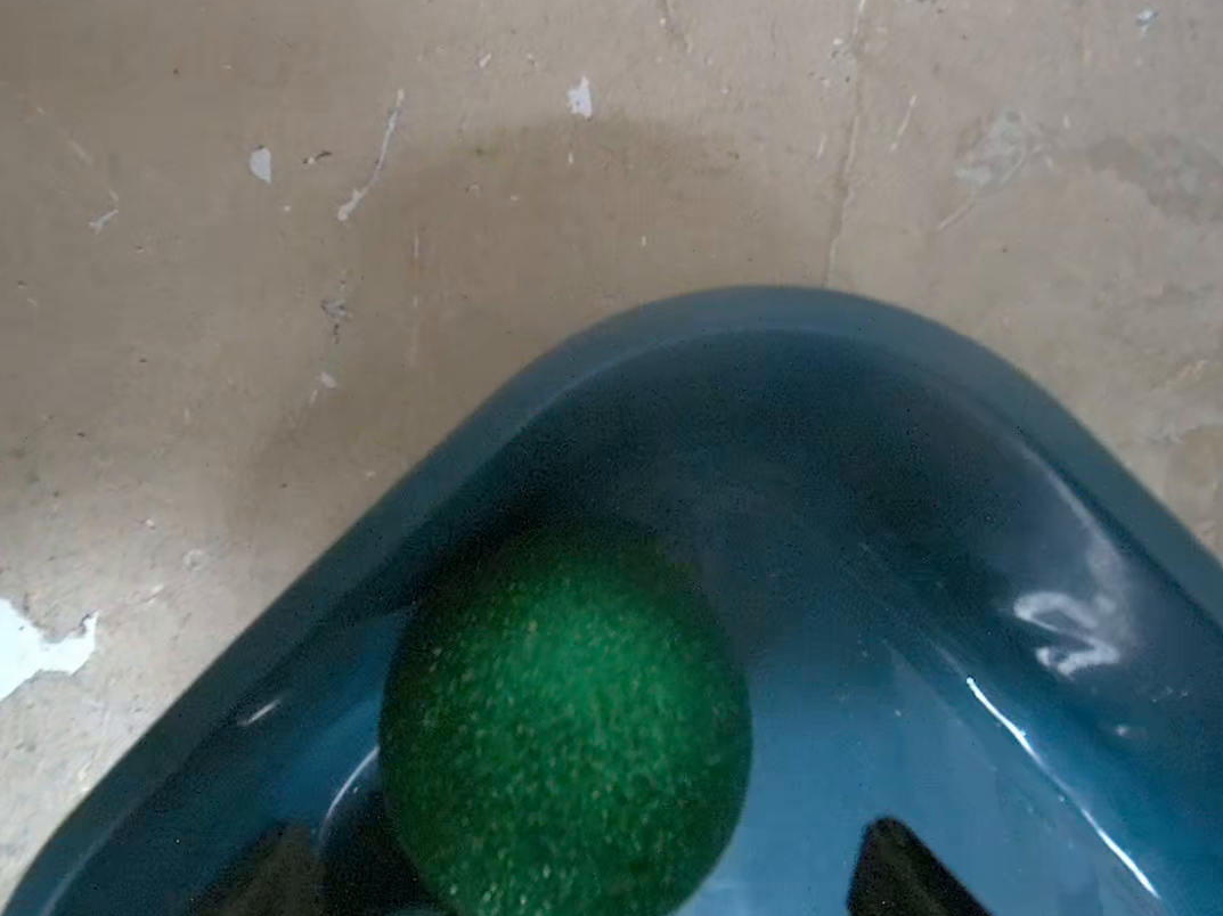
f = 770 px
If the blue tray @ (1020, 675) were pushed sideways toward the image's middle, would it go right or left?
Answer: Left
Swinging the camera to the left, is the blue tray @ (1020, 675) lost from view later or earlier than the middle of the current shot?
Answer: Earlier
